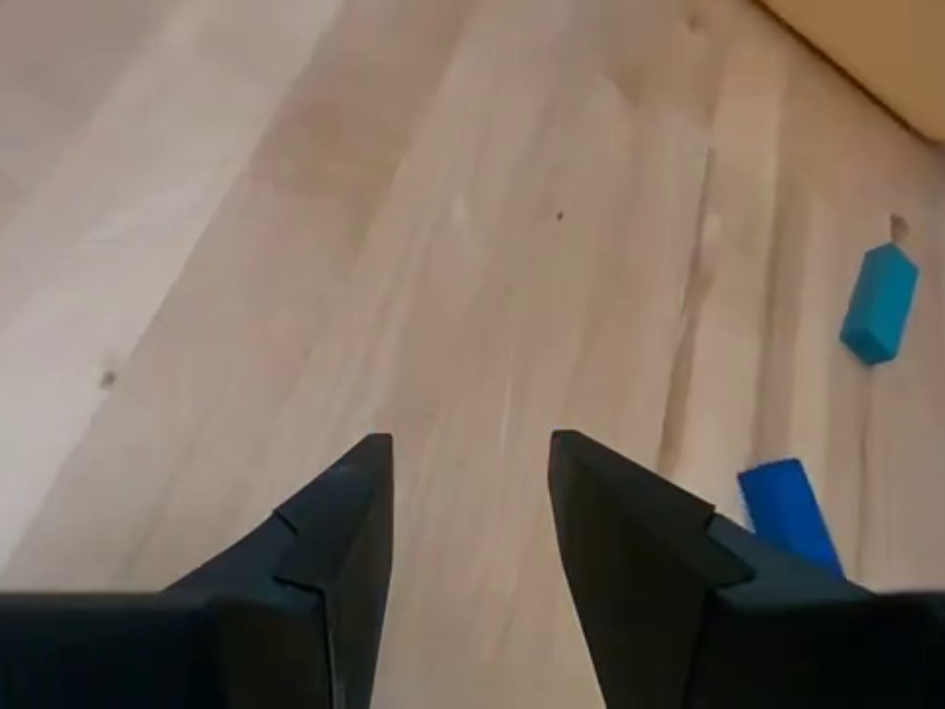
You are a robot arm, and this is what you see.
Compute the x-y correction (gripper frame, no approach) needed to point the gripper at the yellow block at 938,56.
29.9 cm right, then 9.7 cm up
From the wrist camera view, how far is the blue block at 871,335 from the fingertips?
30.0 cm
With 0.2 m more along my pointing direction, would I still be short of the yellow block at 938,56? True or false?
true
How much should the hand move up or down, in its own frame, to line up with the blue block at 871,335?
4.0 cm down
